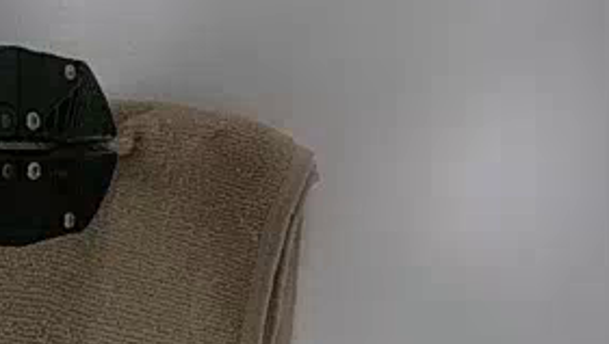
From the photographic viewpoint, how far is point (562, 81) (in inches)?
13.51

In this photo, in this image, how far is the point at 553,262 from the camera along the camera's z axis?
297 millimetres

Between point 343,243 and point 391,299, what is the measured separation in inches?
1.51

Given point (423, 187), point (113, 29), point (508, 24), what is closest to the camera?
point (113, 29)

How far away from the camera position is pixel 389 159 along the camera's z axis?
0.895 feet

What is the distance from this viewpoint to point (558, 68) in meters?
0.345

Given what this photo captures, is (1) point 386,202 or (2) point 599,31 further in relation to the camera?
(2) point 599,31

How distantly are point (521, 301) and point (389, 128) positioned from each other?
0.125 meters

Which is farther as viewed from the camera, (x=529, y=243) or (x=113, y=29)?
(x=529, y=243)

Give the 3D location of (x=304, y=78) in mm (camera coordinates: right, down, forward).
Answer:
(0, -53, 265)

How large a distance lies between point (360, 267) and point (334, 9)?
0.503 feet

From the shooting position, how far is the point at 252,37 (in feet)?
0.848

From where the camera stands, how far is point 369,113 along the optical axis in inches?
10.86

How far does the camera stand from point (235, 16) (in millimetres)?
258

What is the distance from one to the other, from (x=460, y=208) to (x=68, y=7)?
0.241 metres

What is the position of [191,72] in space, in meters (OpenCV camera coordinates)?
(-0.059, -0.053, 0.242)

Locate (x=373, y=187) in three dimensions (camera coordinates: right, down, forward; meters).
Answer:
(0.038, 0.008, 0.264)

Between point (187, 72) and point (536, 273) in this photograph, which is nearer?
point (187, 72)

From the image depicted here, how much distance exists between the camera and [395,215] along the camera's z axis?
0.869 feet

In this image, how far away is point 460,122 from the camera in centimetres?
29.9

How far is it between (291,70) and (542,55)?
7.76 inches

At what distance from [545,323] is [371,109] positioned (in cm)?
15.8

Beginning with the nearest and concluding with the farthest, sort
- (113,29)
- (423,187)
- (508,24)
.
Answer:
1. (113,29)
2. (423,187)
3. (508,24)
